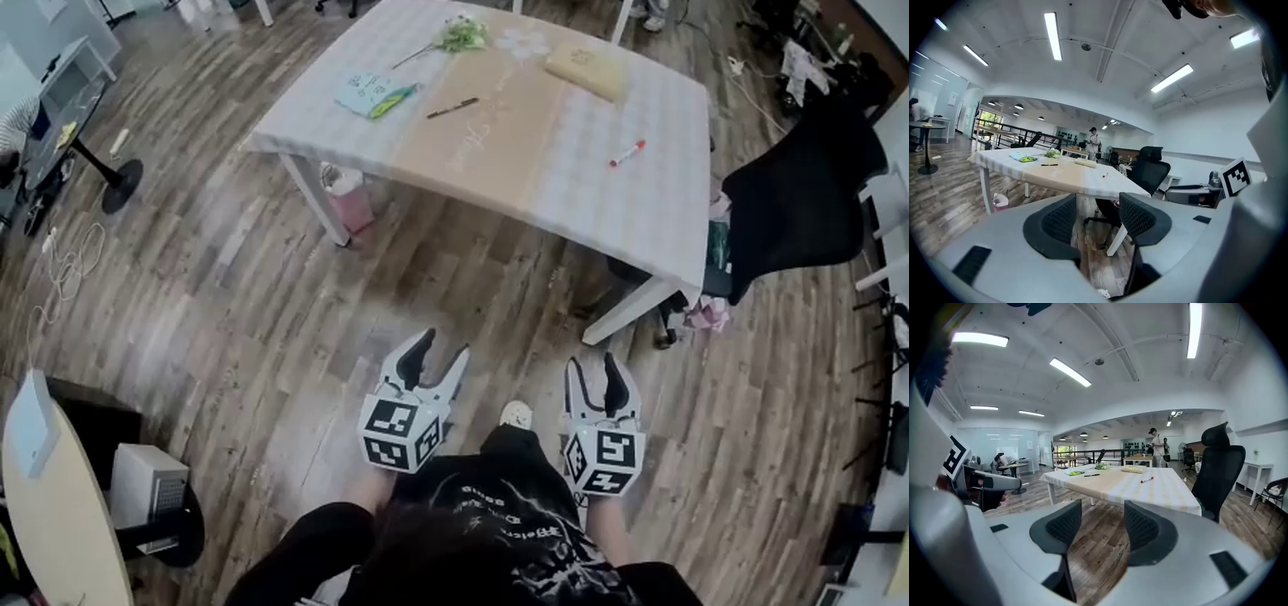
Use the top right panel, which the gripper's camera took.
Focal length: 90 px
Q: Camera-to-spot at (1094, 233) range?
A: Around 864 millimeters.
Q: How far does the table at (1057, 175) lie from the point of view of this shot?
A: Around 504 millimeters.
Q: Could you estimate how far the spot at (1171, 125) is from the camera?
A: Around 2929 millimeters.
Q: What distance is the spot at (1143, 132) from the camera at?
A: Around 4345 millimeters.
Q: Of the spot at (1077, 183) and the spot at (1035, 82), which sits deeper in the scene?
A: The spot at (1035, 82).
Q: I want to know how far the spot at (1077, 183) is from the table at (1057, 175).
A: Around 138 millimeters.
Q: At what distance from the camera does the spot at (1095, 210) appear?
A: Around 1308 millimeters.
